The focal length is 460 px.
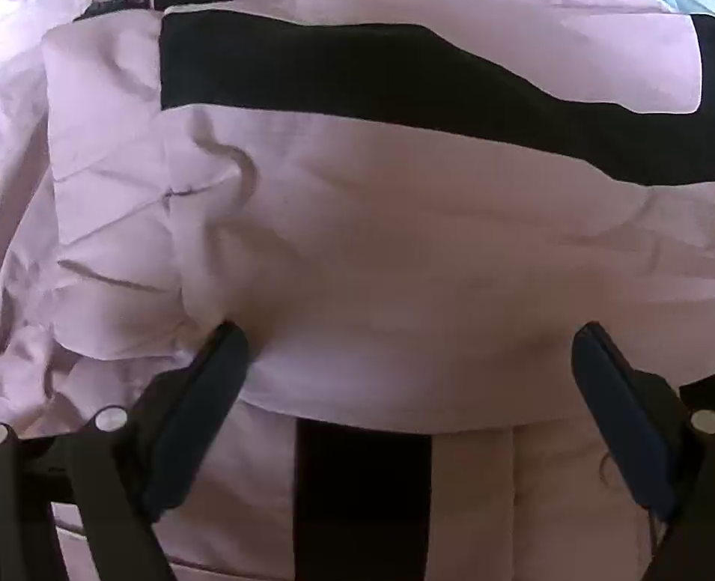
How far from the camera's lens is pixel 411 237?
137 millimetres

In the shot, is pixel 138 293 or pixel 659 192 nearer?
pixel 138 293

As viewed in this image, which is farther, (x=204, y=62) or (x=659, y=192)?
(x=659, y=192)

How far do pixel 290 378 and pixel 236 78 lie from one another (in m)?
0.091

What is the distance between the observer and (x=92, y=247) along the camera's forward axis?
0.123 meters

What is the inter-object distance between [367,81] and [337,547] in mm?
144

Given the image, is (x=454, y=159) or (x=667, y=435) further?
(x=454, y=159)

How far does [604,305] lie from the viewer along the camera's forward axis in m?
0.147

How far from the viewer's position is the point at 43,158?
140 mm

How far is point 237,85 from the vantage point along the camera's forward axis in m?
0.127

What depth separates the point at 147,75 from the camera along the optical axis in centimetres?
12.4

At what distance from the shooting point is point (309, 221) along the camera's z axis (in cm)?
13.2

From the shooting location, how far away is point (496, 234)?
0.471 feet

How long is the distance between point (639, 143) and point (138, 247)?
0.703 feet

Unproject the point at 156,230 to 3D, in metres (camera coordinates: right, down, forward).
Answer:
(-0.059, -0.015, 0.124)

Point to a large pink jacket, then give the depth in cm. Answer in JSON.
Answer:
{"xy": [407, 205], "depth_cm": 13.8}

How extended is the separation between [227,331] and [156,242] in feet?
0.124

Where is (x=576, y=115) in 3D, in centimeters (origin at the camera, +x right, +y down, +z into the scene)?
(9.6, -7.5, 17.6)
